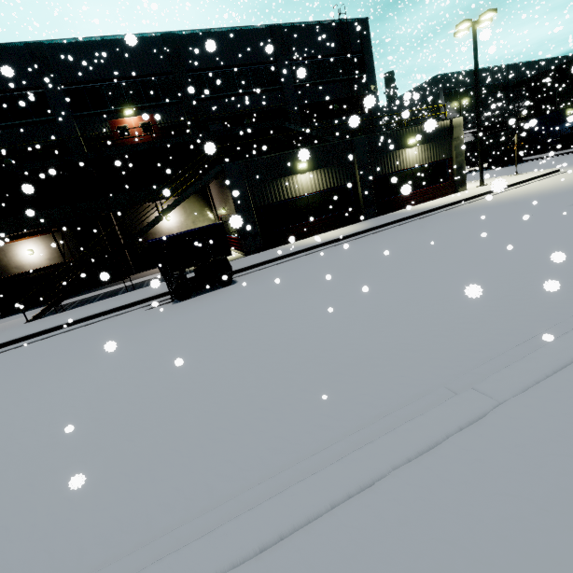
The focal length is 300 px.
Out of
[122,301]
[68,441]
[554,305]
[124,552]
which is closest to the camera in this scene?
[124,552]

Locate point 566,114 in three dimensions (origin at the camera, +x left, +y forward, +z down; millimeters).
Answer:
(-39732, 42892, -24474)

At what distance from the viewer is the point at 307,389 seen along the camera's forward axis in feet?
14.8

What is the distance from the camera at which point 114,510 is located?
3.27m

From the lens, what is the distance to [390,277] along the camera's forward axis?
8428 mm

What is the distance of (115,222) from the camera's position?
21418mm

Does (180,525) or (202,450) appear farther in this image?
(202,450)

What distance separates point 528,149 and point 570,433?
4551 centimetres

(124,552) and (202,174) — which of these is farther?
(202,174)

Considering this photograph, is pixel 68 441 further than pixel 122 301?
No

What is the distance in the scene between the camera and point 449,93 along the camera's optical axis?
4904 cm

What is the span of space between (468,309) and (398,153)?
17046mm

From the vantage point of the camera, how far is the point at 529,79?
44625 millimetres

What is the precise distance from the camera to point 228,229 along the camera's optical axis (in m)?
22.2

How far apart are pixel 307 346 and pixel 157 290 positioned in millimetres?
9924

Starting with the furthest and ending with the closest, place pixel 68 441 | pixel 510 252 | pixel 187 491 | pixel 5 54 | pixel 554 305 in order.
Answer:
pixel 5 54 > pixel 510 252 > pixel 554 305 > pixel 68 441 > pixel 187 491

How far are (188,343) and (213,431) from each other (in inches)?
140

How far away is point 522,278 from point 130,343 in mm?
9781

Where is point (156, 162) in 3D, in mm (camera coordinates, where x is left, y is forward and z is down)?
(9469, 21700, -8981)

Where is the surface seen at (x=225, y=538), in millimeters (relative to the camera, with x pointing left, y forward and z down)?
(502, 2431, 2062)

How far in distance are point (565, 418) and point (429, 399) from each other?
121 centimetres

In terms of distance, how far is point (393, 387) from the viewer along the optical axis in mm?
4087

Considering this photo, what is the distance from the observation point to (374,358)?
485 cm
